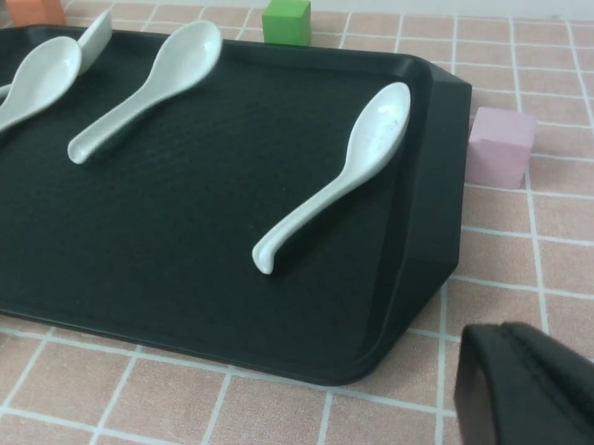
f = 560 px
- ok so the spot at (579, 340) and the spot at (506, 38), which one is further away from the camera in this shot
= spot at (506, 38)
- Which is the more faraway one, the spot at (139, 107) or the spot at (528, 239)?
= spot at (139, 107)
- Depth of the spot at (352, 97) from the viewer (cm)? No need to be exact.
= 45
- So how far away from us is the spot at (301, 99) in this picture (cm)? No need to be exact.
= 45
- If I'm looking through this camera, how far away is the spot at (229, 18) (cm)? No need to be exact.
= 57
